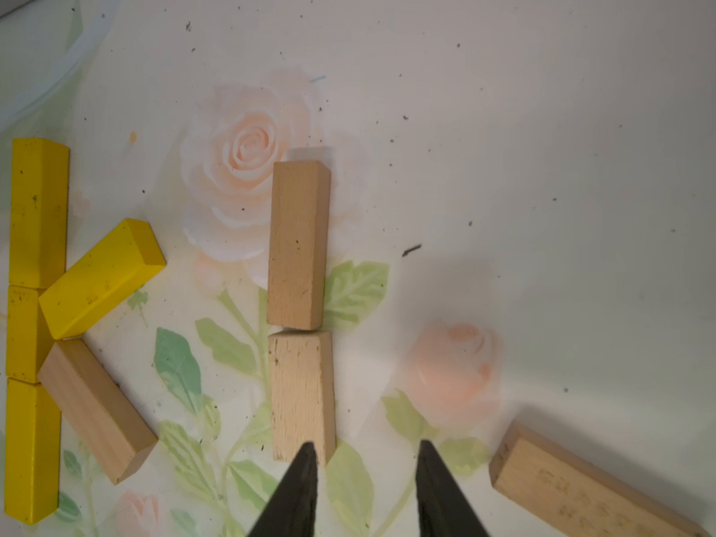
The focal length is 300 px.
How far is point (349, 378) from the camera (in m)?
0.153
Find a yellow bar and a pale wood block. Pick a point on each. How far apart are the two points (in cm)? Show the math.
Yellow bar: at (40, 157), depth ≈ 18.9 cm
Pale wood block: at (118, 437), depth ≈ 18.2 cm
Difference across the image ≈ 17.0 cm
Depth difference = 18.9 − 18.2 = 0.7 cm
Total distance = √(difference across the image² + depth difference²) = √(17.0² + 0.7²) = 17.0 cm
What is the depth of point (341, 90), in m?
0.149
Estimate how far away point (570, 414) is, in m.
0.129
